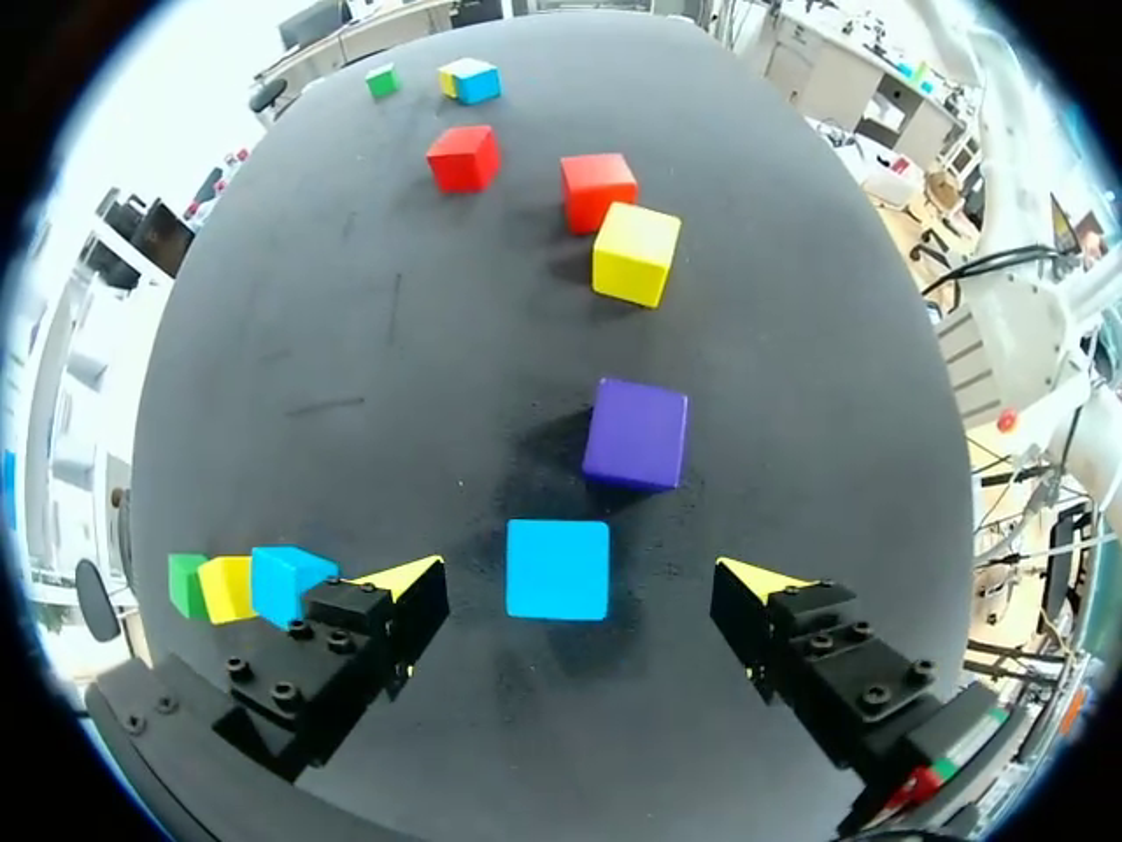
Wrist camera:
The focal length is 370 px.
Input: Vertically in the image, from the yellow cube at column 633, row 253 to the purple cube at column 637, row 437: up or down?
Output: down
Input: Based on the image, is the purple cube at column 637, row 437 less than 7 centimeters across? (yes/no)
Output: Yes.
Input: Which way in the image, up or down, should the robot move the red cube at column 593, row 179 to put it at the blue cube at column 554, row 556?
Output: down
